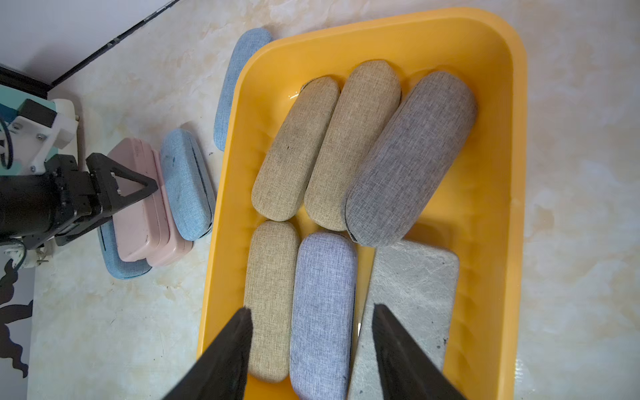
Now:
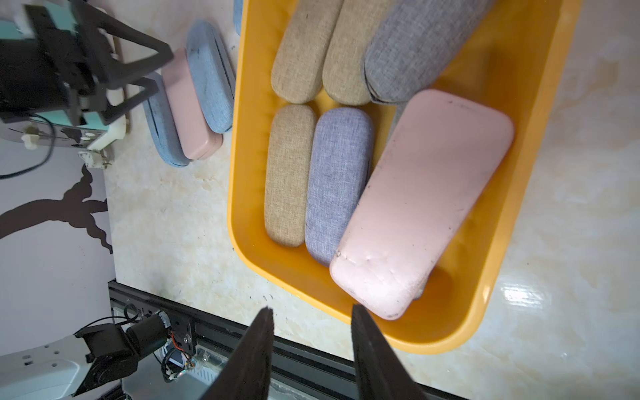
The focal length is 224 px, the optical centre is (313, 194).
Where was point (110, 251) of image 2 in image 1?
[24, 374]
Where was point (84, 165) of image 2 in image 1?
[10, 262]
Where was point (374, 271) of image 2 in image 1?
out of view
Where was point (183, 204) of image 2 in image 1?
[137, 315]
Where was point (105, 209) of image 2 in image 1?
[28, 316]
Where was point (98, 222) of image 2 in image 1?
[14, 334]
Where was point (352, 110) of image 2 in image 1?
[335, 238]
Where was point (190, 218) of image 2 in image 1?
[145, 333]
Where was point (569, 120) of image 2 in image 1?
[526, 254]
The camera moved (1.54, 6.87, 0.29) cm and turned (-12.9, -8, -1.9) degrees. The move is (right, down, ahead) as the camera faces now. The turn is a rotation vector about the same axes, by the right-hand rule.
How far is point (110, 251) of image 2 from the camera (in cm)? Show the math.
In image 1: (24, 374)
Lens distortion: small, but non-square pixels can throw off triangulation
Depth ≈ 65.2 cm
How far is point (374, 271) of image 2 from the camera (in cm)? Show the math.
In image 1: out of view, so can't triangulate
Depth ≈ 18.8 cm
